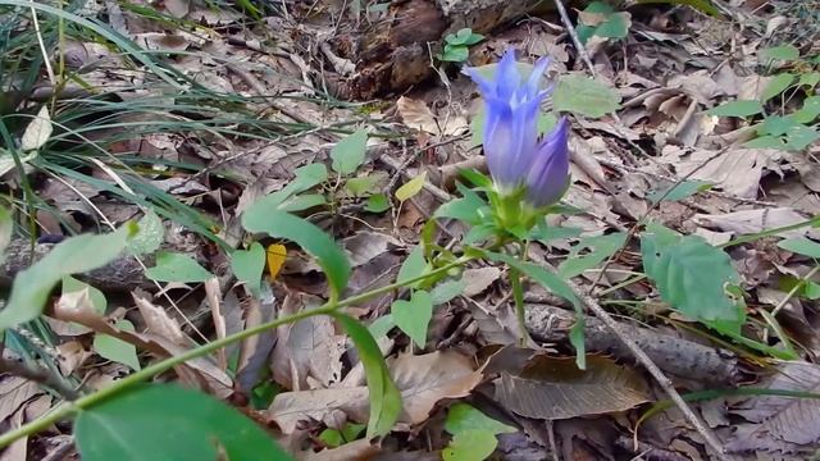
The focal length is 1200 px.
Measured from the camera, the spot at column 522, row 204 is 362 millimeters away.
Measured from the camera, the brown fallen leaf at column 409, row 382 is 412 millimeters away.
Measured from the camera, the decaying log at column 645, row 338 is 438 millimeters away.
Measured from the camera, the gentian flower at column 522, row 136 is 357 millimeters away.
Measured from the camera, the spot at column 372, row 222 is 511 millimeters away.
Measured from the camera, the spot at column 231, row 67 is 644 millimeters away.
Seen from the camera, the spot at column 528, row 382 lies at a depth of 417 millimeters.
